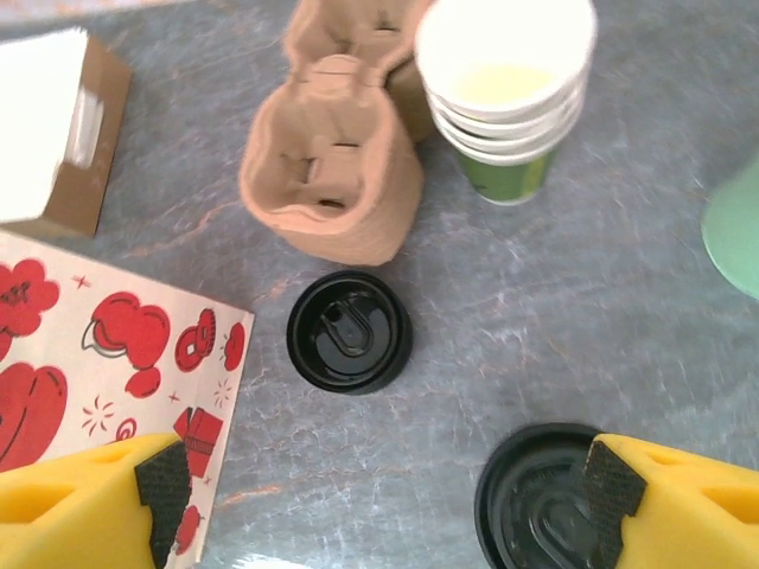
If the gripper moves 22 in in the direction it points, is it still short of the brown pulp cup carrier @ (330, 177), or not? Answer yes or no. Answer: No
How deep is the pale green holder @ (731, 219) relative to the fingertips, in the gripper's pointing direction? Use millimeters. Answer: 218
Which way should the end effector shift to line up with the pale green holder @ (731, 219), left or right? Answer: right
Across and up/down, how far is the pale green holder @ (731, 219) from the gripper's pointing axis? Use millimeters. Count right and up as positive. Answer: 226, -23
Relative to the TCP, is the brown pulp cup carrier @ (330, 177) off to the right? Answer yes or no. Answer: No
